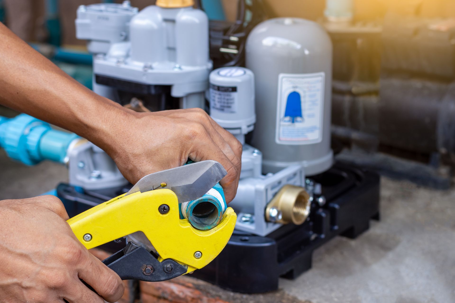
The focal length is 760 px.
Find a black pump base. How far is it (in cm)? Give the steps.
Pixel: (279, 244)
Edge pixels: (104, 246), (377, 219)
Span in pixels = √((377 − 104)² + (246 − 219)²) = 274 px
Real span ≈ 32.3 cm
Distance = focal length × real span ÷ span in pixels = 760 × 32.3 ÷ 274 = 89.6 cm
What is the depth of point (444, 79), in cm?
109.0
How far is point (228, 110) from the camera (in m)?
0.87
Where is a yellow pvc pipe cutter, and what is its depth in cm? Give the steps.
Pixel: (157, 225)
Edge pixels: (86, 246), (231, 208)
Span in pixels = √((231 − 86)² + (246 − 208)²) = 150 px
Real span ≈ 13.4 cm
Distance = focal length × real span ÷ span in pixels = 760 × 13.4 ÷ 150 = 67.9 cm
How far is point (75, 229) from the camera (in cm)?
66.3
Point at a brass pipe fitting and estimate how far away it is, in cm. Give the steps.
Pixel: (289, 206)
Edge pixels: (265, 217), (309, 196)
Span in pixels = √((309 − 265)² + (217 − 196)²) = 49 px
Real span ≈ 5.5 cm
Distance = focal length × real span ÷ span in pixels = 760 × 5.5 ÷ 49 = 85.3 cm
